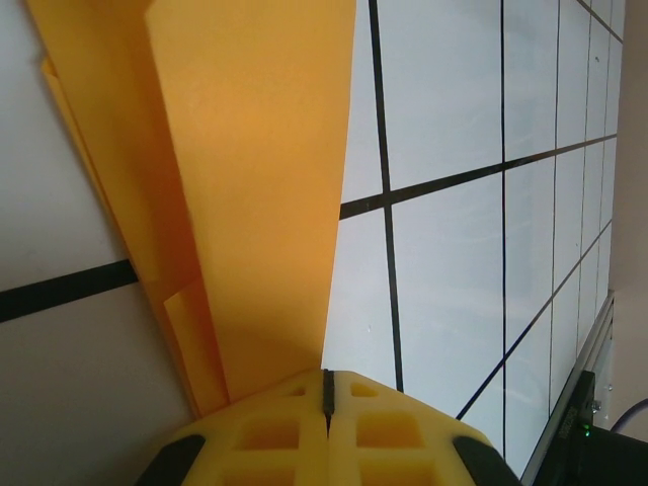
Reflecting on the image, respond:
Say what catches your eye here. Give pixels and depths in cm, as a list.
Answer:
- layered paper (253,182): 7.5 cm

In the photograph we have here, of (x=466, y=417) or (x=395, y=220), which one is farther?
(x=466, y=417)

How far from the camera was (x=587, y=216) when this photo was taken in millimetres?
362

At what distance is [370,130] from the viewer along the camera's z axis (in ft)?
0.355

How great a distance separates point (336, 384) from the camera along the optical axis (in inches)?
3.24

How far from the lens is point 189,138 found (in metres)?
0.065

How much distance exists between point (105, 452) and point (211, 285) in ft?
0.101

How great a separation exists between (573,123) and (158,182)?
32.0cm

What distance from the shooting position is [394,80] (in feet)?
0.378

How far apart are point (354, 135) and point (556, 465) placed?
0.335 meters

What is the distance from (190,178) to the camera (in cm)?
6.6

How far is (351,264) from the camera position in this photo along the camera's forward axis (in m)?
0.107

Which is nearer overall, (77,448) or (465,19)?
(77,448)

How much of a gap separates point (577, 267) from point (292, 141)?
1.150ft

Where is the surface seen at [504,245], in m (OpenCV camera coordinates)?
(0.090, 0.000, 0.197)

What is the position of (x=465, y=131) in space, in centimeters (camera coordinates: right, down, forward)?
(5.5, -4.4, 15.3)

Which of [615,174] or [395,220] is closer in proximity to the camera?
[395,220]

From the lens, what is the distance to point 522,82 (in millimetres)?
200
